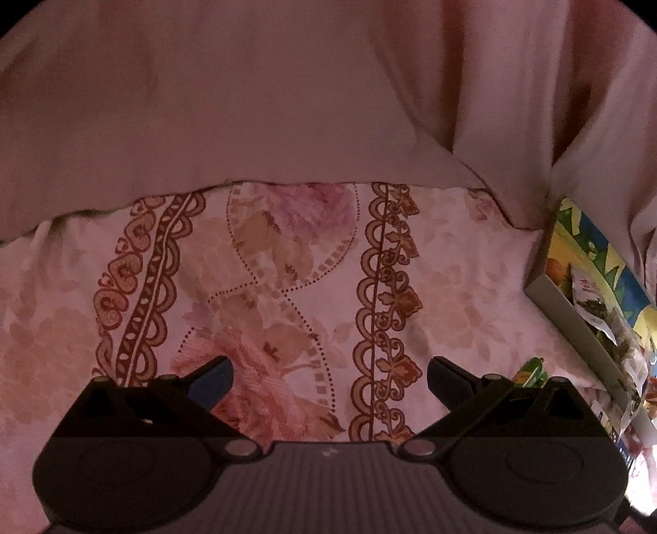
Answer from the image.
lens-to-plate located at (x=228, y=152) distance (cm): no plate in view
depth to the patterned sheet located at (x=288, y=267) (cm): 21
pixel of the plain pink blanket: (x=246, y=103)
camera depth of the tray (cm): 24
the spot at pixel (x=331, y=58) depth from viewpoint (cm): 26
